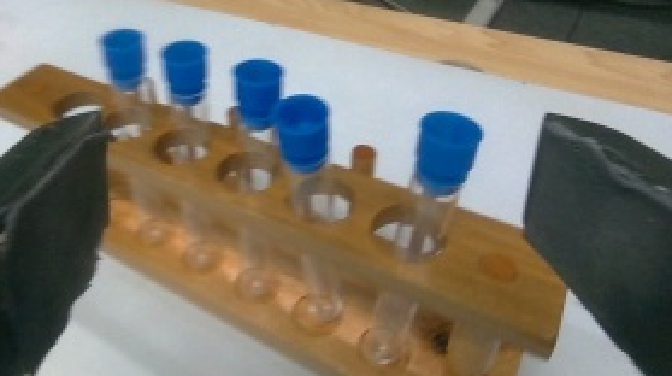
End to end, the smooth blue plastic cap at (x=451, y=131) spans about 2.2 centimeters.
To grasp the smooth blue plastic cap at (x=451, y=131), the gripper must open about 1.4 centimeters.
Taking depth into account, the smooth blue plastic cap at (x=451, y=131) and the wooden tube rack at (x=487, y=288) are 4.5 centimeters apart.
